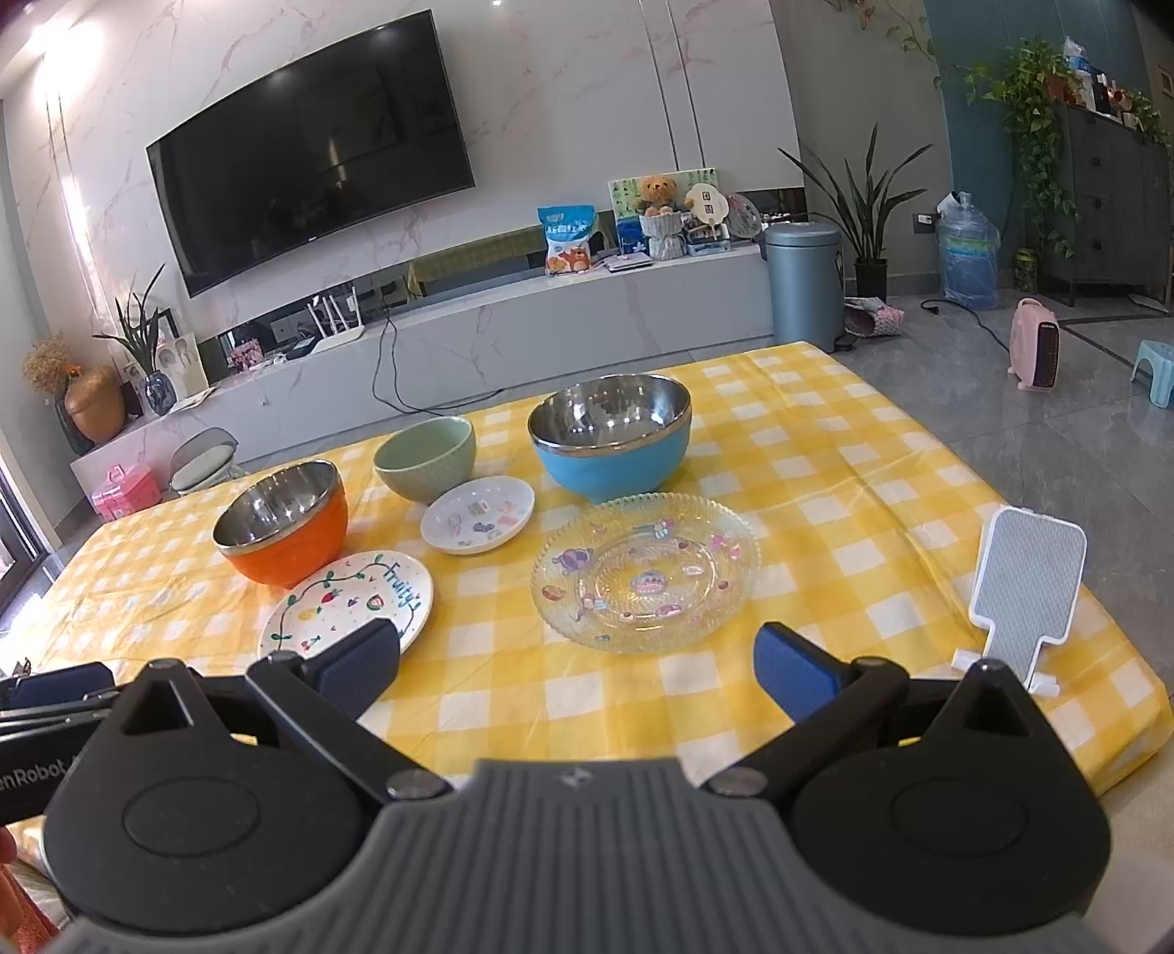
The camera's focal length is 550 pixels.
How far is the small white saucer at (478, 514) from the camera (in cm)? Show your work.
Actual size ≈ 10.0 cm
Opposite edges: (422, 538), (535, 493)
Size in the image = sqrt((535 - 422)^2 + (538 - 493)^2) = 122 px
Depth = focal length * actual size / size in the image = 550 * 10.0 / 122 = 45.1 cm
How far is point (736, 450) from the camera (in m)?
0.469
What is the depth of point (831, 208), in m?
1.758
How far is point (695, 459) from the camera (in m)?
0.468
